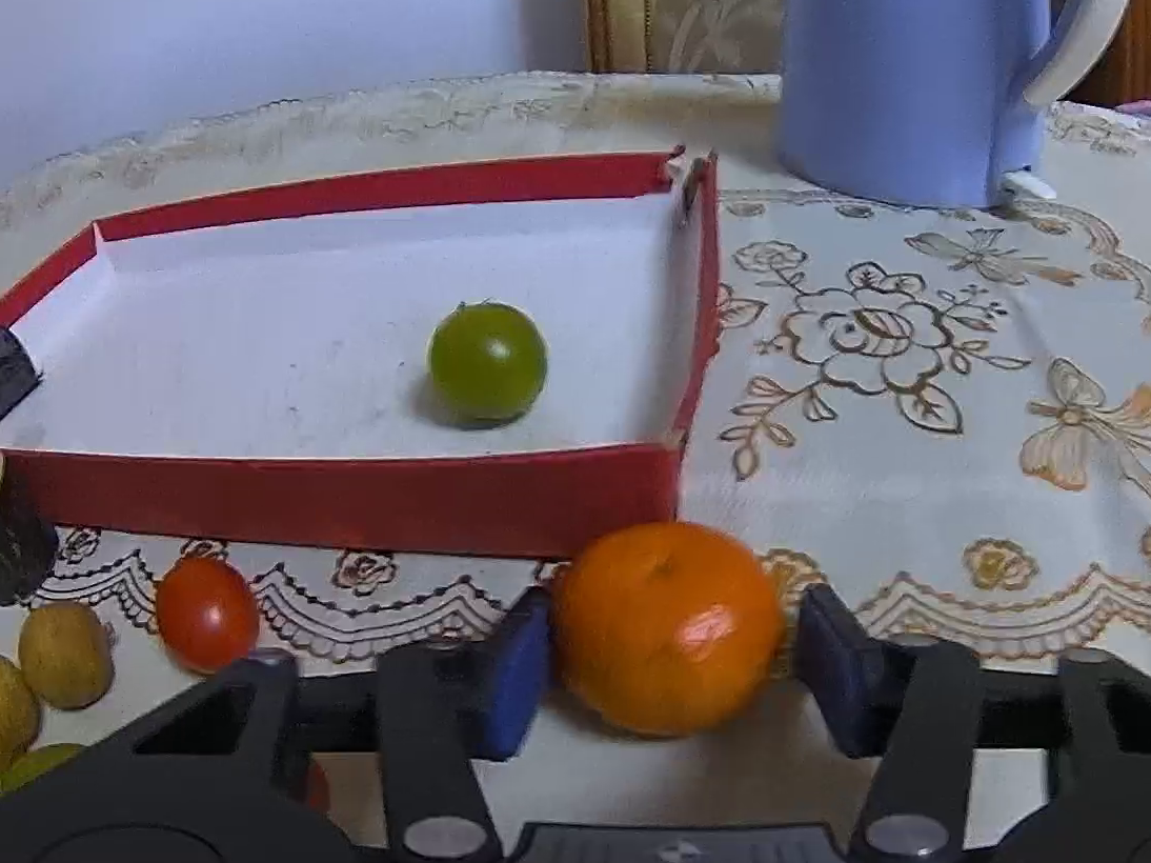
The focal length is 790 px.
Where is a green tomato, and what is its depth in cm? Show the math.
Location: (484, 349)
Opposite edges: (487, 301), (487, 423)
Span in the image = 423 - 301 = 122 px
Actual span ≈ 3.4 cm
Depth = focal length × actual span / span in the image = 790 × 3.4 / 122 = 22.0 cm
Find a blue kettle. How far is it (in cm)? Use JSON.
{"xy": [928, 60], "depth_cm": 32.4}
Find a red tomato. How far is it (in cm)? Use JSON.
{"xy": [203, 606], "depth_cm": 14.8}
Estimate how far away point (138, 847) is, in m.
0.05
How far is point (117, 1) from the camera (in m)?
0.73
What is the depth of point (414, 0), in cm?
82.3
